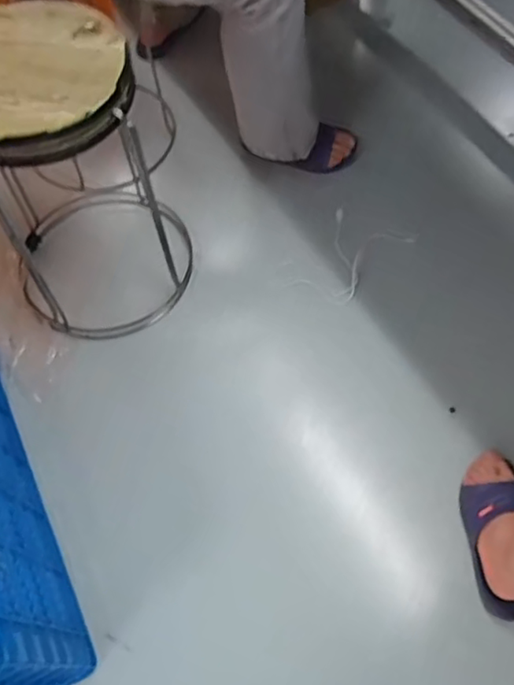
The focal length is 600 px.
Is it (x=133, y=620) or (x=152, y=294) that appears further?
(x=152, y=294)

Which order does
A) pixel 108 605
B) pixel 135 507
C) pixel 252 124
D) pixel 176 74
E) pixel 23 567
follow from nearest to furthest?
pixel 23 567, pixel 108 605, pixel 135 507, pixel 252 124, pixel 176 74

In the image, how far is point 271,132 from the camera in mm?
1287

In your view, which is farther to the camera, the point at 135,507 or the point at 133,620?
the point at 135,507

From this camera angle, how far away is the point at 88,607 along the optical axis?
0.973 meters

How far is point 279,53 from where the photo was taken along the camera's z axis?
1111 mm

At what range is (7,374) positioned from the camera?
1202mm

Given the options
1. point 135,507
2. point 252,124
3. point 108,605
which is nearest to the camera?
point 108,605

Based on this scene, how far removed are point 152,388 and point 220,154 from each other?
64.6 centimetres

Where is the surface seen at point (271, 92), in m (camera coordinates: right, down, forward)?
(0.027, -0.463, 1.183)

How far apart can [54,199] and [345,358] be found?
29.71 inches

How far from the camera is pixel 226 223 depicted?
4.697 ft

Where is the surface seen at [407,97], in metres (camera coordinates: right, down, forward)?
(0.365, -0.589, 1.525)

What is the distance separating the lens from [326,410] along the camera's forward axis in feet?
4.079

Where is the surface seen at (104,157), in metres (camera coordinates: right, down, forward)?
(-0.384, -0.459, 1.580)

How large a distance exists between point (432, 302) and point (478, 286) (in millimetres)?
110

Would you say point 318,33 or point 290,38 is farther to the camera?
point 318,33

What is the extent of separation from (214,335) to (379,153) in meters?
0.572

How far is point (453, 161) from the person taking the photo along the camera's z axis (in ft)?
4.682

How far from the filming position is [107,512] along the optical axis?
3.629ft

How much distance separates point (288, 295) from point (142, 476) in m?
0.475

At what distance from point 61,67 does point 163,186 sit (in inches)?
21.46

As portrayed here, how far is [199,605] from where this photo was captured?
3.447ft
